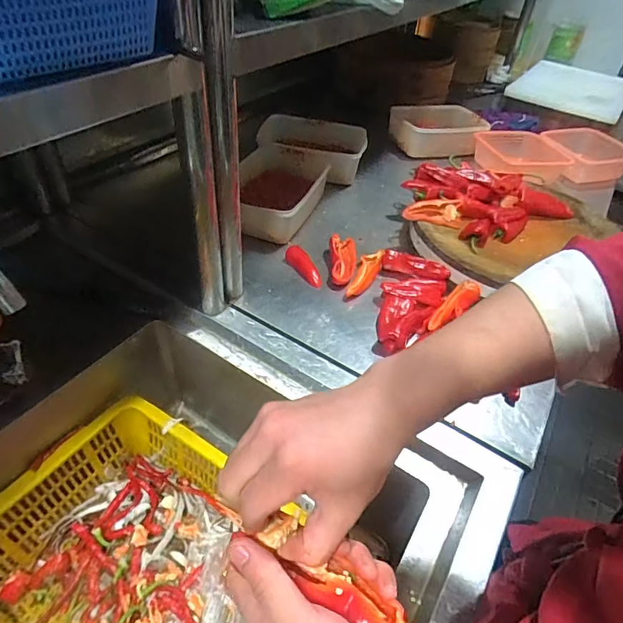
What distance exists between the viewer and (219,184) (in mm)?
616

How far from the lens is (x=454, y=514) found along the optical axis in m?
0.533

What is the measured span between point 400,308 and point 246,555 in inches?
22.06

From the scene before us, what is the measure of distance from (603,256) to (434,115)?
114.4 centimetres

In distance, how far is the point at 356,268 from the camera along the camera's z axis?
83.5 centimetres

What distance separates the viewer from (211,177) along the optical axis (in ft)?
1.952

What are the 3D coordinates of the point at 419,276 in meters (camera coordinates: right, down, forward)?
(0.203, -0.065, 0.823)

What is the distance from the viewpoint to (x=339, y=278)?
800 mm

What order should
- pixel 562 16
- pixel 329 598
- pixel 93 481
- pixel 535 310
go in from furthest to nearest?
1. pixel 562 16
2. pixel 93 481
3. pixel 535 310
4. pixel 329 598

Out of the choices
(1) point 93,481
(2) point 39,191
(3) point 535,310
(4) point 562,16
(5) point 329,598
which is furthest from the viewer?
(4) point 562,16

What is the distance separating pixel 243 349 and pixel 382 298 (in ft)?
0.883

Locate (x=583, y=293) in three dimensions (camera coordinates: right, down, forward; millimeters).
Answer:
(178, -11, 288)

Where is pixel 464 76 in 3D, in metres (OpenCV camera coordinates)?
(0.587, -0.903, 1.691)

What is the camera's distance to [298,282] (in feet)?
2.653

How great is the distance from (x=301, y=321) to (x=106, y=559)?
1.495 feet

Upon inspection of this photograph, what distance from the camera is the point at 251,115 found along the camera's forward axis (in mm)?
1457

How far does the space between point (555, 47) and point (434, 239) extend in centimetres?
143.5

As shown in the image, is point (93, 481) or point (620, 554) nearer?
point (620, 554)

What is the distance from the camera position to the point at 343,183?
108.2 cm

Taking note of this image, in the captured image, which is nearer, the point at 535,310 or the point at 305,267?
the point at 535,310

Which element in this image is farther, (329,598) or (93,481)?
(93,481)

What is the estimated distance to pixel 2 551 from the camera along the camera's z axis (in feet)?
2.028

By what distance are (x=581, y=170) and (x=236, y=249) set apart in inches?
39.28
